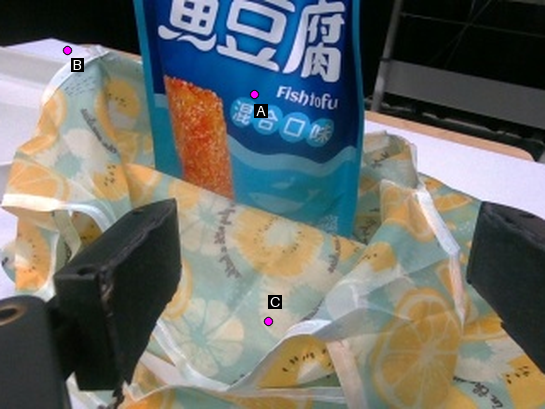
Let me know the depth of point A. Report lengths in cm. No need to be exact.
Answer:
20
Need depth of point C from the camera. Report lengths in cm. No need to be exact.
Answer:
18
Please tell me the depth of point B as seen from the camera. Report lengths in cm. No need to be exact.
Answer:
62
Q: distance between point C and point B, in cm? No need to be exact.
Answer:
64
